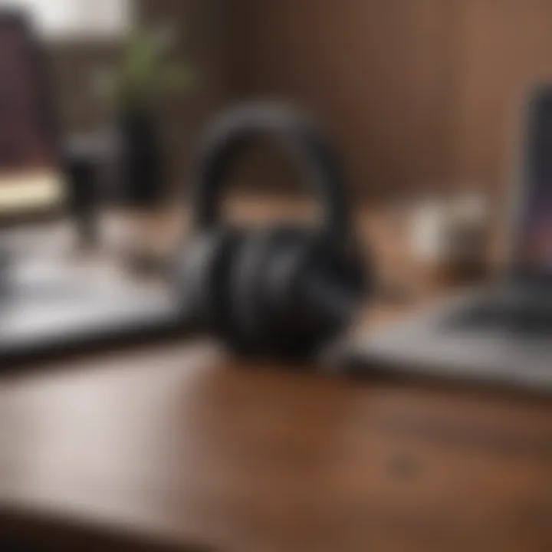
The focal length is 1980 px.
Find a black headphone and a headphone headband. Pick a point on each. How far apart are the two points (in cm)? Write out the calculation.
Black headphone: at (274, 257), depth ~ 150.0 cm
Headphone headband: at (284, 134), depth ~ 162.3 cm
Difference across the image ~ 10.3 cm
Depth difference = 162.3 - 150.0 = 12.3 cm
Total distance = sqrt(difference across the image**2 + depth difference**2) = sqrt(10.3**2 + 12.3**2) = 16.0 cm
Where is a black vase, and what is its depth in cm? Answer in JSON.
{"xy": [140, 160], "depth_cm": 226.4}
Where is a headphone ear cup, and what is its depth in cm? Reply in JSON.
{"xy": [251, 290], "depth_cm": 148.8}
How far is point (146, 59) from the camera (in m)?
2.32
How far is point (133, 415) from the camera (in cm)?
140.9
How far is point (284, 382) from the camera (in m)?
1.47
